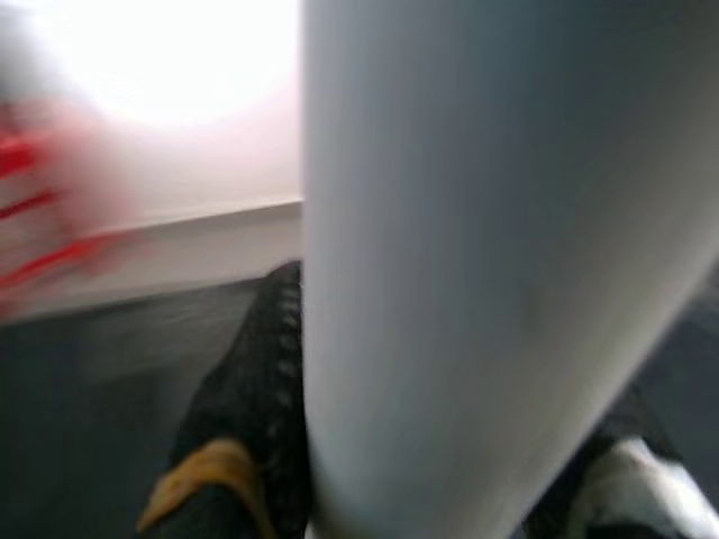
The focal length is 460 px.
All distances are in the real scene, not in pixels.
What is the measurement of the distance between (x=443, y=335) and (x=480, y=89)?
2.6cm

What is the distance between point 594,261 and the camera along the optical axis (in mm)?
47

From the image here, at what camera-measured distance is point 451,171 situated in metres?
0.05

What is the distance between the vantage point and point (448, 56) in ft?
0.14

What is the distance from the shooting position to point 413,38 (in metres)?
0.04

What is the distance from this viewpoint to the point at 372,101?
47 millimetres

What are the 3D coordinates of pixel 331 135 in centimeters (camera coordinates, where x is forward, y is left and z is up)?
(5.1, 0.3, 1.5)

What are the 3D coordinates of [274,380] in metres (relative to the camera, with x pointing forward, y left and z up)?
(0.059, 0.011, -0.015)

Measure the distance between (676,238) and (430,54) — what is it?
0.03 m

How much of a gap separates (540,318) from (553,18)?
1.15 inches

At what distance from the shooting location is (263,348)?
0.06 metres

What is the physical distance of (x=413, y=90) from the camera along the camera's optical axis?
0.149ft

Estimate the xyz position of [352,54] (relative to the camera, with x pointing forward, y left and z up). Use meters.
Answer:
(0.047, 0.001, 0.022)

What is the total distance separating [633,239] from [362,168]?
29 mm

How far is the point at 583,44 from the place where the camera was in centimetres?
4.1

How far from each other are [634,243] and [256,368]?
0.05 metres

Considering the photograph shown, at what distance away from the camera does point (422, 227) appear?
0.05 metres
